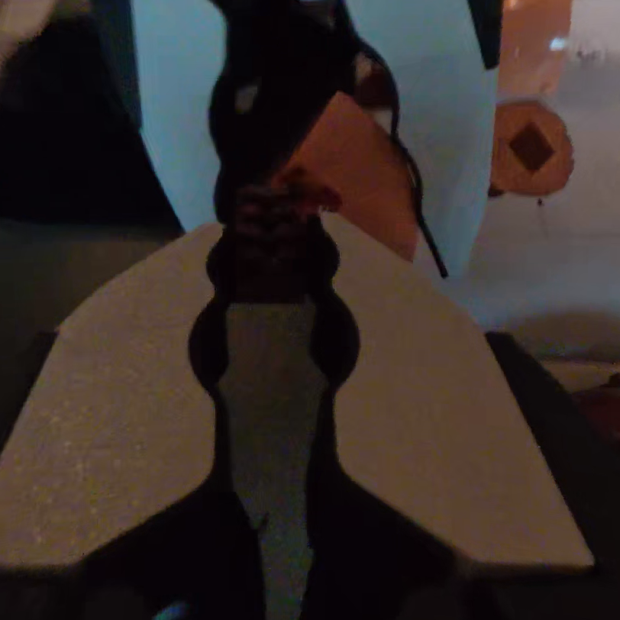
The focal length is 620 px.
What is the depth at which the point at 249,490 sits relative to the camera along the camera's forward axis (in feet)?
0.676

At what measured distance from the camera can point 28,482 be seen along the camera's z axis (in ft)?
0.232

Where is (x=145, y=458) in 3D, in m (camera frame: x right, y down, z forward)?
(-0.020, 0.018, 0.074)

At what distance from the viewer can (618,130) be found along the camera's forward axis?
25.9cm

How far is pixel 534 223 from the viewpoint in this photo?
238 mm

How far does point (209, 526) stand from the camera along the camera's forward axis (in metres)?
0.074

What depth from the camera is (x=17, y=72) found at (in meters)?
0.303

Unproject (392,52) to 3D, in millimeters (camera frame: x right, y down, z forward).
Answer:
(19, -62, 144)

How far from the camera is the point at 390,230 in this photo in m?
0.153

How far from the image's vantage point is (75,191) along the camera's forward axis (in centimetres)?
26.6

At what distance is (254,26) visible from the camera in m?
0.223
